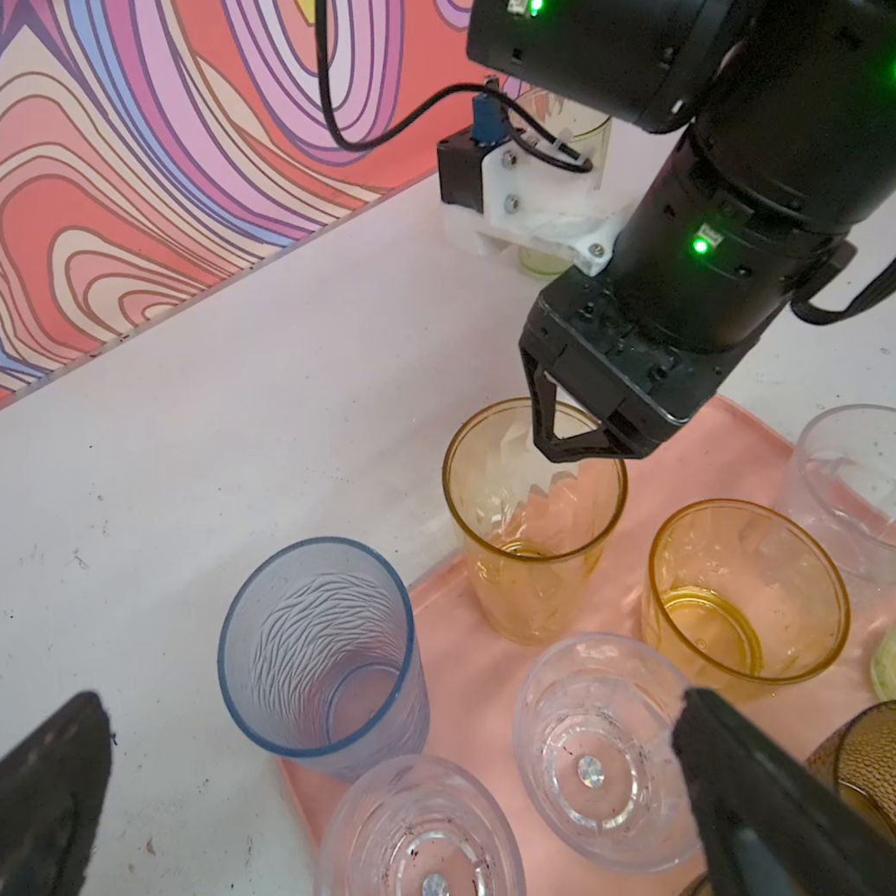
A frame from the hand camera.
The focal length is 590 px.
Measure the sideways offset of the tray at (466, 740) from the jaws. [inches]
right 1.7

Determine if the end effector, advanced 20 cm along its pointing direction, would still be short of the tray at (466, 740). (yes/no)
No

